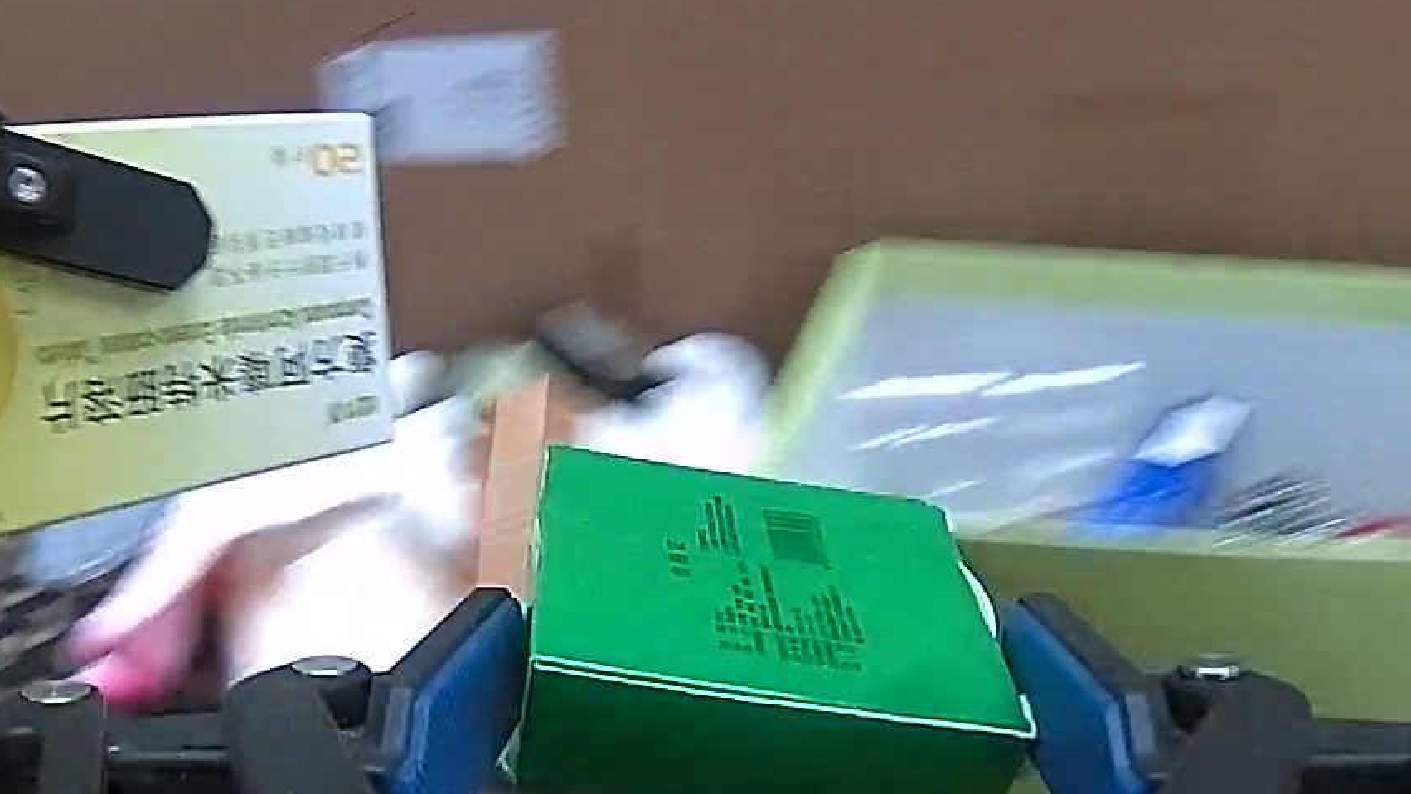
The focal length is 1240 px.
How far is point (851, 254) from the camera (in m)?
0.405
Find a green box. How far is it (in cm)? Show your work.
Position in the image: (741, 647)
Endpoints: (533, 617), (1017, 694)
Apparent size = √((1017 − 533)² + (694 − 617)²) = 490 px
Actual size ≈ 5.0 cm
Depth = focal length × actual size ÷ apparent size = 1240 × 5.0 ÷ 490 = 12.7 cm
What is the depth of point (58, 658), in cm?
32.2
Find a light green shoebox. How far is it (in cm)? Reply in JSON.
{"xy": [990, 385], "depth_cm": 39.0}
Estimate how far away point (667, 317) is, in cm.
42.6
